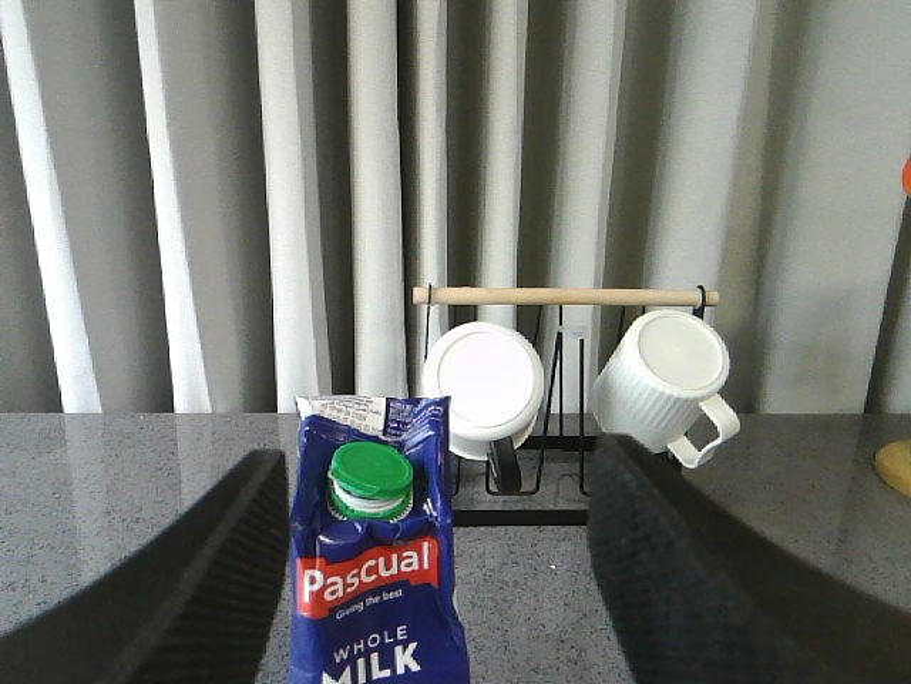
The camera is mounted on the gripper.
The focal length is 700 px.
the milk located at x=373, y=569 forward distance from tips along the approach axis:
10.1 cm
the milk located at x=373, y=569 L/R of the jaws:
left
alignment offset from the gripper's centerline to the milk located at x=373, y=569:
left by 2.7 cm; down by 9.7 cm
